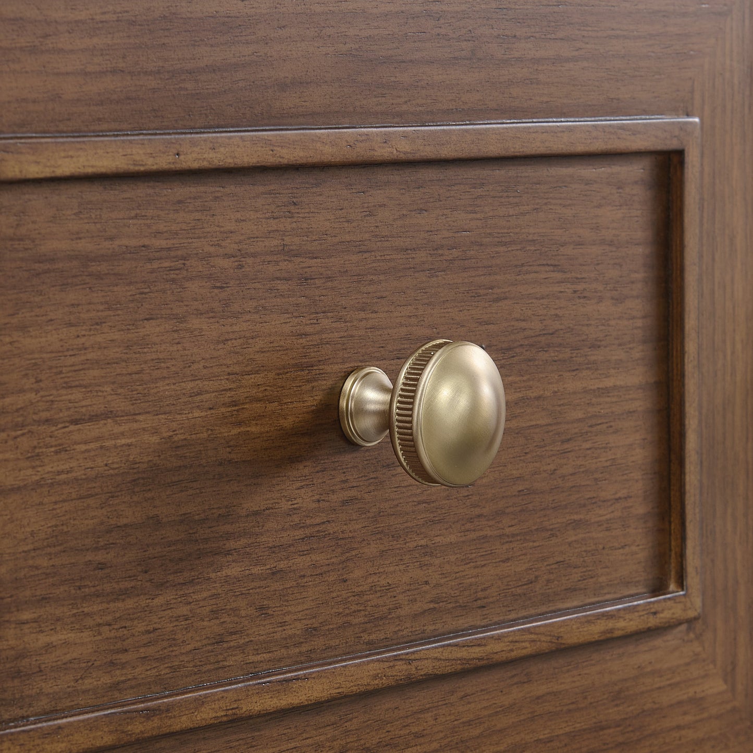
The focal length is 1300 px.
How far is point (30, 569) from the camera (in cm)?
28.4
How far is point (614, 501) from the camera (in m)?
0.35
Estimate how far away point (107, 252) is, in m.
0.28
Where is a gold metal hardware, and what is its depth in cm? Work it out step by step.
Position in the image: (431, 412)
Edges: (340, 403), (504, 418)
Span in pixels = sqrt((504 - 340)**2 + (418 - 403)**2) = 165 px
Physical span ~ 3.6 cm
Distance = focal length * physical span / span in pixels = 1300 * 3.6 / 165 = 28.4 cm
